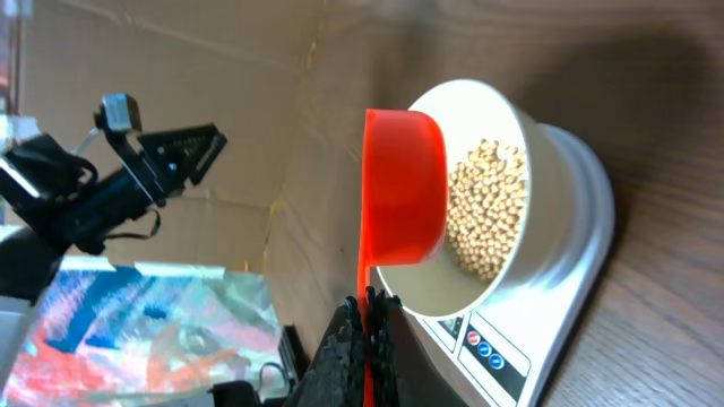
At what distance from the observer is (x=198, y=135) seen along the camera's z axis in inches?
16.25

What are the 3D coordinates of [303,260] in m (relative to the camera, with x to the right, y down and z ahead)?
(-0.116, 0.126, 0.781)

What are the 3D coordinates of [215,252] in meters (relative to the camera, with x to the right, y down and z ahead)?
(-0.412, 0.148, 1.056)

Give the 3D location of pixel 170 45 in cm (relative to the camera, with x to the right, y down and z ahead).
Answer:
(-42.8, -35.4, 82.8)

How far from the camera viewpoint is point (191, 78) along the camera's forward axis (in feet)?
2.85

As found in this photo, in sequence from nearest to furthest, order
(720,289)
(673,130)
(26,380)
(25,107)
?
(720,289)
(673,130)
(25,107)
(26,380)

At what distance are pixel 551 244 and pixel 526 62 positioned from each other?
0.631 ft

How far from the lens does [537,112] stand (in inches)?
12.29

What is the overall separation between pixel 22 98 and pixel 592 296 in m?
1.06

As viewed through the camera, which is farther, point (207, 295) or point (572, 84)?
point (207, 295)

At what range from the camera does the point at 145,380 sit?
1.10 metres

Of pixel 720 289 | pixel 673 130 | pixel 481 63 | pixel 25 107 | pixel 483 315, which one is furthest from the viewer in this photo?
pixel 25 107

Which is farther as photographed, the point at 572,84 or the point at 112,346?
the point at 112,346

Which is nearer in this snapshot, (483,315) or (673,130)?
(673,130)

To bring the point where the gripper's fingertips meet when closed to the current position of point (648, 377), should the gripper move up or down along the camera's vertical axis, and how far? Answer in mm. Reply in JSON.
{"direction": "down", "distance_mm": 69}

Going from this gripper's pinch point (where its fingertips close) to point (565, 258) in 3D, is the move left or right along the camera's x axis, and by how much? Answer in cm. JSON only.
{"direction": "right", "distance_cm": 13.3}

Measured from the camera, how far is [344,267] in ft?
1.97

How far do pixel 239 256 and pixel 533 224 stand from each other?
100.7 cm

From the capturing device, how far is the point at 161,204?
42.8 cm

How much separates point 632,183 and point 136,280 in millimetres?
1127

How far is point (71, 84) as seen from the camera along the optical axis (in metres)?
0.79

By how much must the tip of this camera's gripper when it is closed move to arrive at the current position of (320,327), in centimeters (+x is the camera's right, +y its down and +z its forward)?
(-6.6, 18.9, 55.5)

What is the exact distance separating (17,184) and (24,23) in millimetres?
578

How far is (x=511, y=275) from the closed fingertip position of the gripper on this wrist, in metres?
0.14

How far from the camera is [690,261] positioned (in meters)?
0.21

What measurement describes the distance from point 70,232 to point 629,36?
55.4 centimetres

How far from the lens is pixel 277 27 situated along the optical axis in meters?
0.90
